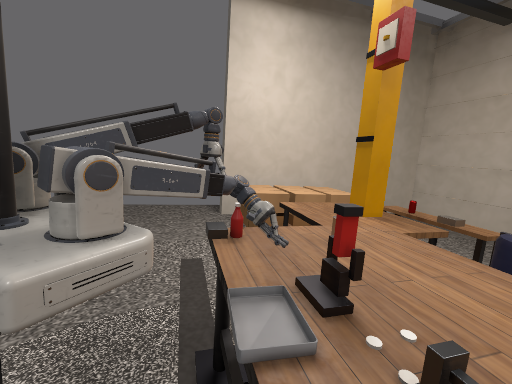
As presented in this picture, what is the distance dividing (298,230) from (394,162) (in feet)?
19.070

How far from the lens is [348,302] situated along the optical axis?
0.713m

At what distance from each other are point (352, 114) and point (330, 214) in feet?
12.507

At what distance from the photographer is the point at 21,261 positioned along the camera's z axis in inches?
15.26

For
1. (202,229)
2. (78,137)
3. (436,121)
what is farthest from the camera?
(436,121)

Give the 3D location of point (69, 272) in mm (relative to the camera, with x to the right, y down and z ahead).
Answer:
(-302, 131, 401)

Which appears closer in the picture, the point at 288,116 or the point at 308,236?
the point at 308,236

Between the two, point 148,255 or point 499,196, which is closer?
point 148,255

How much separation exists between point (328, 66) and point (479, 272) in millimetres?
5277

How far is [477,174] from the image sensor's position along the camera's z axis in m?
5.119

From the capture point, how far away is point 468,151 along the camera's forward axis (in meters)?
5.290

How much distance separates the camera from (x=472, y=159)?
5213 mm

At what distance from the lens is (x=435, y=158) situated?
597.8 centimetres

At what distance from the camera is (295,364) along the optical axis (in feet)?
1.720

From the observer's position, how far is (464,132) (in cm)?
537.2

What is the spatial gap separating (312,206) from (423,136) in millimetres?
4926

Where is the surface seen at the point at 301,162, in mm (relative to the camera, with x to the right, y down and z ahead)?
(1013, -657, 5509)

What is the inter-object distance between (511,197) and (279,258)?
5.823 meters

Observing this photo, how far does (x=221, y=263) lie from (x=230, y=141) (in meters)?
4.242

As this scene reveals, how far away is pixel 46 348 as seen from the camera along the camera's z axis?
1.549m

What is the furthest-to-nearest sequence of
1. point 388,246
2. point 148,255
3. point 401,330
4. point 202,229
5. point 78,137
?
point 202,229 → point 388,246 → point 78,137 → point 401,330 → point 148,255

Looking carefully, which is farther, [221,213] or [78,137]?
[221,213]

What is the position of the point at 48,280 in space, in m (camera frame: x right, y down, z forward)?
(-0.316, 0.135, 0.377)
